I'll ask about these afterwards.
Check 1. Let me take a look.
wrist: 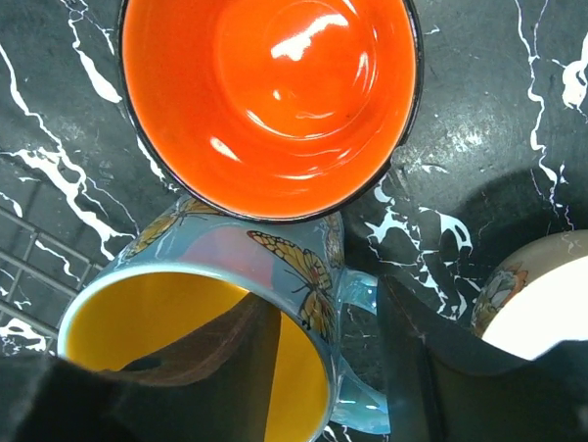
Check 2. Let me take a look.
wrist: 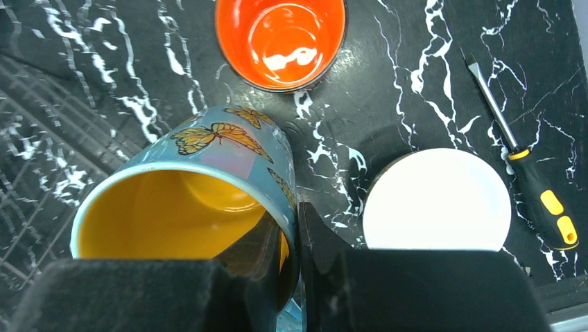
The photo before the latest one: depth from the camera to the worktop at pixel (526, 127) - 19.6 centimeters
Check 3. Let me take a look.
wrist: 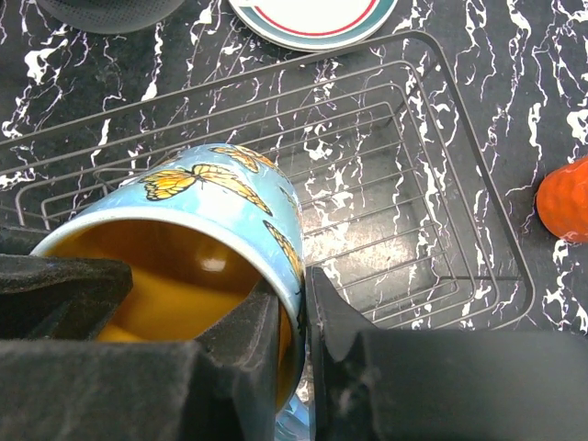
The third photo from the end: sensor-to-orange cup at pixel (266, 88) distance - 19.1 centimeters
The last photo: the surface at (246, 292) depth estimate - 18.0 centimeters
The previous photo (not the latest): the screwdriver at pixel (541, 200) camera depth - 26.8 centimeters
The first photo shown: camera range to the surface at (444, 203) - 21.7 centimeters
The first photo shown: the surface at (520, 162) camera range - 20.3 centimeters
